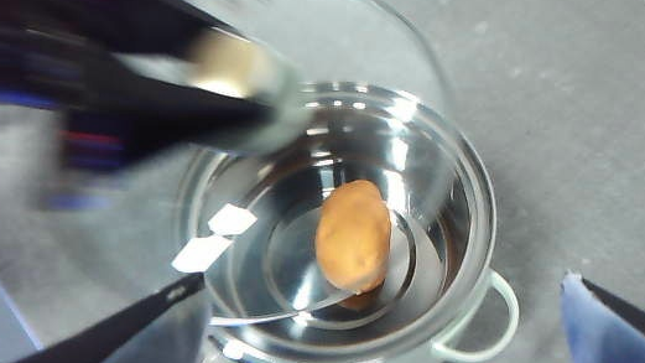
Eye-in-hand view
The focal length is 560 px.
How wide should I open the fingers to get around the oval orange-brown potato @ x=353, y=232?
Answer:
5.8 centimeters
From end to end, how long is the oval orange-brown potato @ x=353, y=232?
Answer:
8.9 centimeters
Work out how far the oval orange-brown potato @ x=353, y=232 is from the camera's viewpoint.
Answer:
43.1 centimeters
